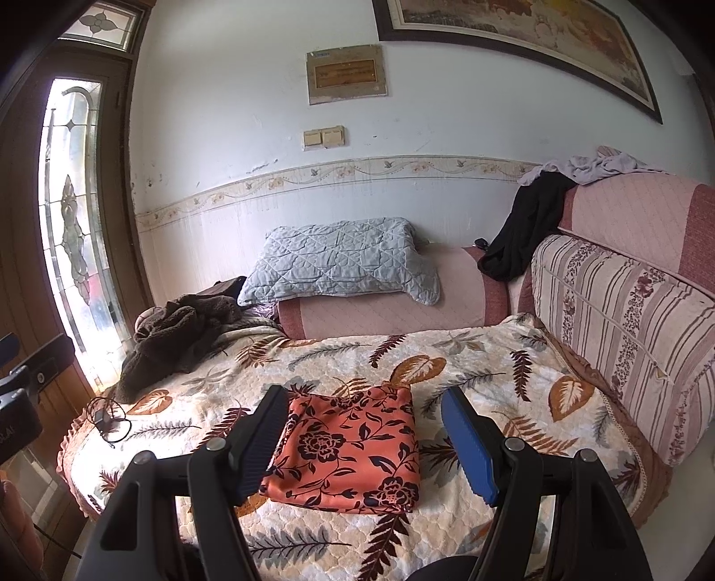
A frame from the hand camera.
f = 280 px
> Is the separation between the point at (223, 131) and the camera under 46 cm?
no
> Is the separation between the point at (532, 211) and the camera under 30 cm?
no
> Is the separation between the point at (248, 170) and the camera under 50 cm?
no
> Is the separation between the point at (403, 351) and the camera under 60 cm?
no
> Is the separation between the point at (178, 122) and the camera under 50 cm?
no
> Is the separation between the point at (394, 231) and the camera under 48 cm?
no
